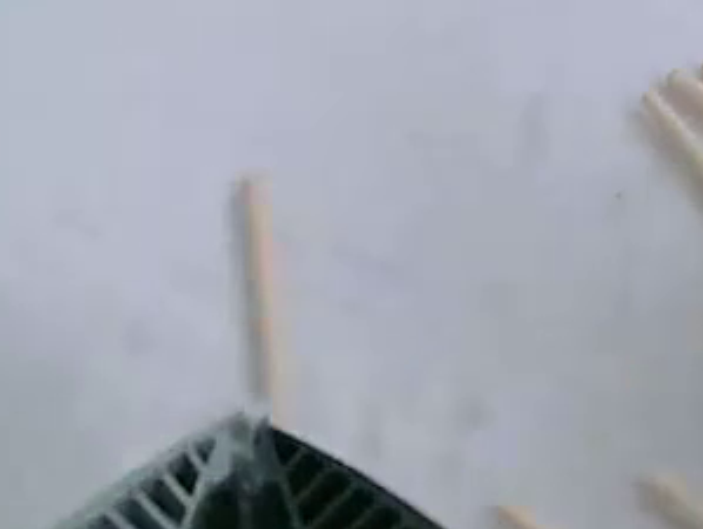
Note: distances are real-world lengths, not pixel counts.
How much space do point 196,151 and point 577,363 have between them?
0.275ft

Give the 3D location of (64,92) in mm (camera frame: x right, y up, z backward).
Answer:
(-59, 35, -216)

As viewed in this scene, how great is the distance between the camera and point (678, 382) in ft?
0.648

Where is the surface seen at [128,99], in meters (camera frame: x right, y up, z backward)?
(-0.046, 0.034, -0.216)

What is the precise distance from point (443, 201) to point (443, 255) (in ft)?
0.037

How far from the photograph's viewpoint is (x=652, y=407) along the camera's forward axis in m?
0.196

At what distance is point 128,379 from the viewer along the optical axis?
196 mm

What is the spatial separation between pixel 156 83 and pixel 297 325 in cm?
6.0

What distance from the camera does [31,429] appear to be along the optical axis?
193mm

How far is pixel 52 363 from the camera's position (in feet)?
0.648

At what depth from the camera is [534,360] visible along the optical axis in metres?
0.198

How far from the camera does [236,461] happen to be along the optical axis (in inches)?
4.70

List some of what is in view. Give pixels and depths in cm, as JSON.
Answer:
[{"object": "lone chopstick", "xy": [257, 290], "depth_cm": 20.2}]

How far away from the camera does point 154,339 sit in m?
0.199

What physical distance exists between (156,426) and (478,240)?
70mm
